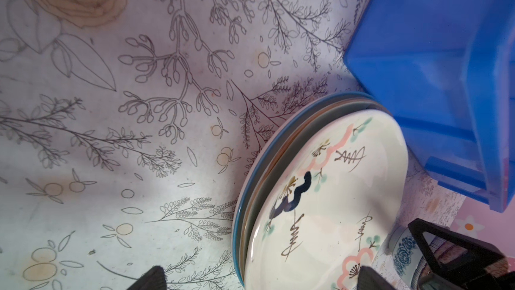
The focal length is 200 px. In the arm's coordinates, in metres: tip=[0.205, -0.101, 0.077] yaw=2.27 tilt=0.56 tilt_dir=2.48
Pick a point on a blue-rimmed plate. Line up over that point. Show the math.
Blue-rimmed plate: at (247, 186)
Going straight down, the gripper lands at: (211, 205)
Gap right in the image ≈ 0.019 m
Gap up in the image ≈ 0.019 m
Image right, in the arm's axes = (cos(yaw), sin(yaw)) = (cos(2.27), sin(2.27)) = (-0.644, 0.765)
Image up, in the arm's axes = (-sin(yaw), cos(yaw)) = (-0.765, -0.644)
Move = gap right × image right + gap up × image up = 0.019 × (-0.644, 0.765) + 0.019 × (-0.765, -0.644) = (-0.027, 0.002) m
New position = tip + move = (0.205, -0.101) + (-0.027, 0.002) = (0.178, -0.099) m
Length of the move = √((-0.027)² + 0.002²) = 0.027 m
Lined up before the move (within 0.02 m)? 0.027 ≥ 0.02, so no
